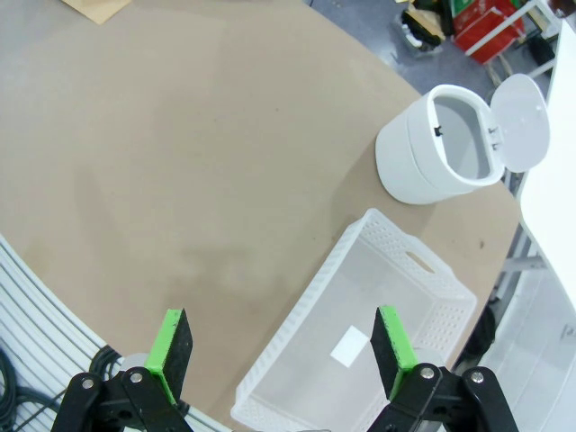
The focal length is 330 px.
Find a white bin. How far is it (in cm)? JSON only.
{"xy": [451, 146], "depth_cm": 43.8}
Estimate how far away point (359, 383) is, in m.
0.424
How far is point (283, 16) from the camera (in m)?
0.467
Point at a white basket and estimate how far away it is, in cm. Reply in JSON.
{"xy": [297, 387], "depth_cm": 40.2}
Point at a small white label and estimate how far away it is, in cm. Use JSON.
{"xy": [355, 339], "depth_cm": 42.8}
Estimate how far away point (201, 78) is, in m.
0.422
